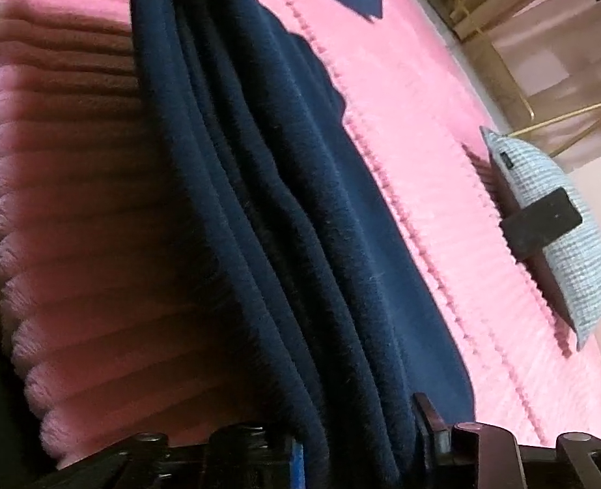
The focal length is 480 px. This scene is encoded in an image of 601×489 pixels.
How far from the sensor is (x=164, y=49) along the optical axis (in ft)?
0.332

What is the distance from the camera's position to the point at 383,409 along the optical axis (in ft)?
0.329

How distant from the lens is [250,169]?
104 millimetres

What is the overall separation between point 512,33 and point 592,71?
463 mm

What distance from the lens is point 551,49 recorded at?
2.061m

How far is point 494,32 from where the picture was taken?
7.287 feet

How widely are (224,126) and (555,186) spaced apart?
813mm

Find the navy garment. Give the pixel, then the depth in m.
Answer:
(286, 177), 0.104 m

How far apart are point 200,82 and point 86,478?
0.280 ft

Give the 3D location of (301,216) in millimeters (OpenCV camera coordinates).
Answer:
(0, -6, 101)

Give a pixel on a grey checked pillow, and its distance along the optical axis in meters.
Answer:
[585,276], 0.729 meters

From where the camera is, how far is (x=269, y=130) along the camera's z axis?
0.343 feet

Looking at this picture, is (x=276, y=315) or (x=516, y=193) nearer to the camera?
(x=276, y=315)

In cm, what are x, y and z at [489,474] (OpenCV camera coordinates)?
(3.2, 3.9, 7.2)

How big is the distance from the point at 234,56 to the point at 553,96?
237.2 cm

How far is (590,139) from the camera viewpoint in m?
1.627

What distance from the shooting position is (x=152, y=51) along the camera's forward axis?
10.1 cm

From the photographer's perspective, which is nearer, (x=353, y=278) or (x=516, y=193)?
(x=353, y=278)

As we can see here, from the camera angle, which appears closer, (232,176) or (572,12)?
(232,176)
